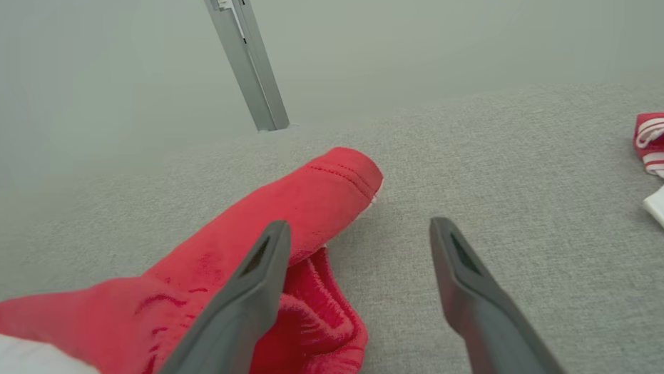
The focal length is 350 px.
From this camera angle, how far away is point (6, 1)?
2.076ft

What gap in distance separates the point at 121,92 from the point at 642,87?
827 millimetres

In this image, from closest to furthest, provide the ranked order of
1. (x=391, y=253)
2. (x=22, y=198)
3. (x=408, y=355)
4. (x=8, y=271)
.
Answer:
(x=408, y=355)
(x=391, y=253)
(x=8, y=271)
(x=22, y=198)

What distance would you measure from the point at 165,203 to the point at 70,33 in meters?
0.57

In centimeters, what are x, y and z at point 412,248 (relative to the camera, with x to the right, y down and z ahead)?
(4.8, 3.6, 20.6)

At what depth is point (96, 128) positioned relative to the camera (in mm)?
773

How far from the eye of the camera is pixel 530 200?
21.7cm

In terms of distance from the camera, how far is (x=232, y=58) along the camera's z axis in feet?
2.21

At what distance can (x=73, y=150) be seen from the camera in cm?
81.0

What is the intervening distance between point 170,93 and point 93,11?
18.1 cm

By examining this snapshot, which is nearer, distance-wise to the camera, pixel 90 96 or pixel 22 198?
pixel 22 198

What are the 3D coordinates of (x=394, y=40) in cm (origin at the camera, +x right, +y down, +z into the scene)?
(11.1, -26.0, 63.0)

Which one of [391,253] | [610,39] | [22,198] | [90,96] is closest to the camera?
[391,253]

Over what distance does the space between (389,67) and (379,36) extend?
5.8cm

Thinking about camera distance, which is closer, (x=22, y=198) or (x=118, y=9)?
(x=22, y=198)

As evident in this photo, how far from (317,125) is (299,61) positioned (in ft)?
1.06

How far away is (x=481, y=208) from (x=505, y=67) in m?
0.53

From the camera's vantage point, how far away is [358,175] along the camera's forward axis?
0.20 meters

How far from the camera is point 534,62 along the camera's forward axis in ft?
2.07

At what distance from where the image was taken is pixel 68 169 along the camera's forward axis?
0.84 m

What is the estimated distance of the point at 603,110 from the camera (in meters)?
0.29

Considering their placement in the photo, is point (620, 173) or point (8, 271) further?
point (8, 271)

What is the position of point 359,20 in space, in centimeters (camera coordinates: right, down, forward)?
(4.7, -28.8, 61.7)
